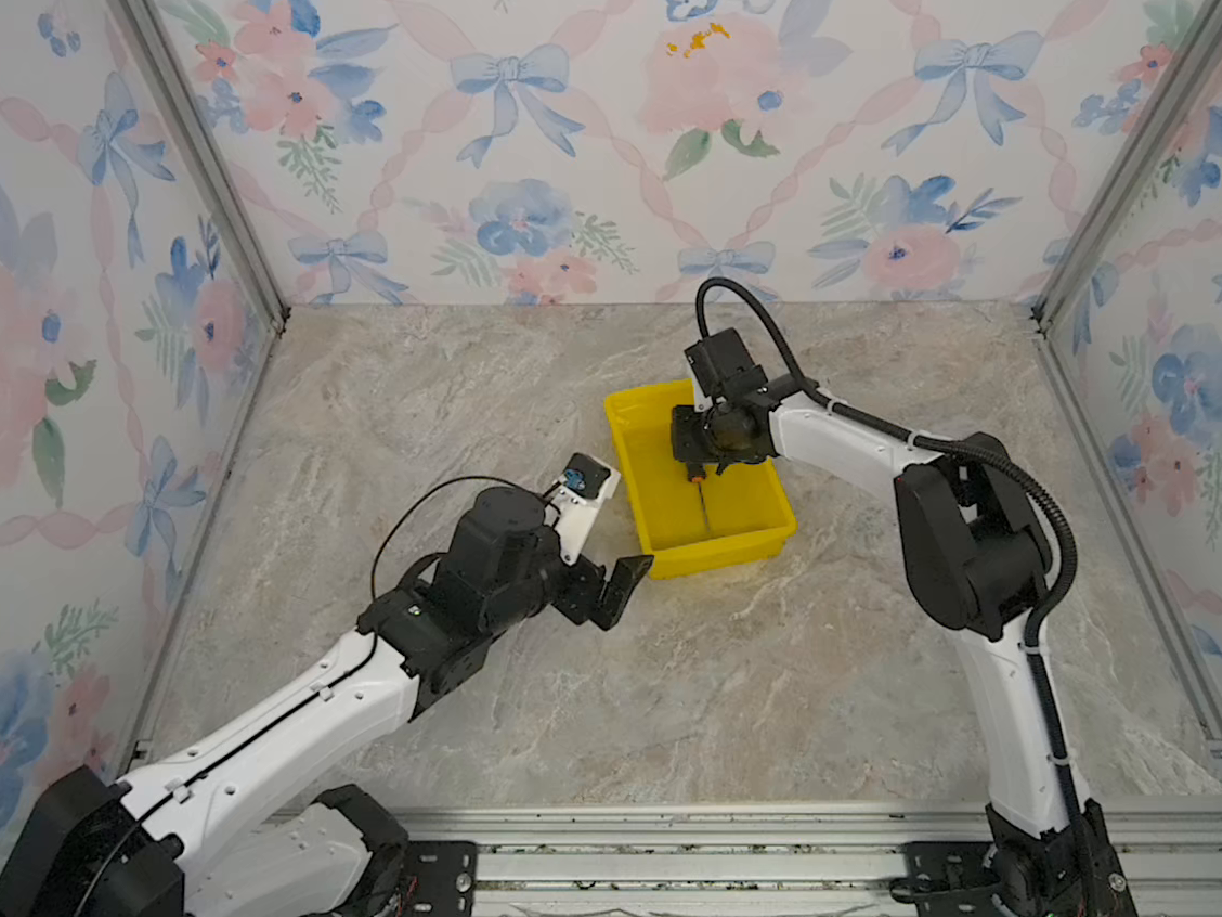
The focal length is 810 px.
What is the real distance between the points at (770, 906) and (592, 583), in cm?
35.5
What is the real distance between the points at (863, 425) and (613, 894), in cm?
50.0
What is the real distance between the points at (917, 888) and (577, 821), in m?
0.326
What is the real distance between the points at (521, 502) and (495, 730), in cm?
34.2
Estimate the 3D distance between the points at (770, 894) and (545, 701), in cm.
28.3
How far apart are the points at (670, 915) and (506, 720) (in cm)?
24.1
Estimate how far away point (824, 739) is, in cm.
84.4
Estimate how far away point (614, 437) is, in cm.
100.5
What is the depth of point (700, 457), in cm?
96.2
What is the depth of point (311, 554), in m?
0.978
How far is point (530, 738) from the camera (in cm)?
84.4
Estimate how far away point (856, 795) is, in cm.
81.1
